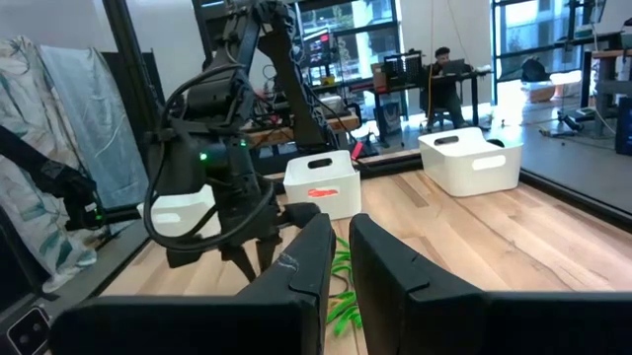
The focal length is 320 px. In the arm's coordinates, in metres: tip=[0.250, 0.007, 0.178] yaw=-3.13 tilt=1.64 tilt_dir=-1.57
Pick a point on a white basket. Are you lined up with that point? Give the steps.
White basket: pixel (321, 181)
Spot straight below the gripper: below the picture
Error right in the picture ~ -0.018 m
Error up in the picture ~ 0.420 m
Picture right, in the arm's axes = (cos(yaw), sin(yaw)) = (cos(-3.13), sin(-3.13)) = (-1.000, -0.012)
Picture up, in the arm's axes = (-sin(yaw), cos(yaw)) = (0.012, -1.000)
Move = error right * picture right + error up * picture up = -0.018 * (-1.000, -0.012) + 0.420 * (0.012, -1.000) = (0.023, -0.420) m
Target = tip + move = (0.250, 0.007) + (0.023, -0.420) = (0.273, -0.413) m
Distance to move = sqrt(0.023**2 + (-0.420)**2) = 0.421 m
Lined up (within 0.02 m)? 0.421 >= 0.02, so no
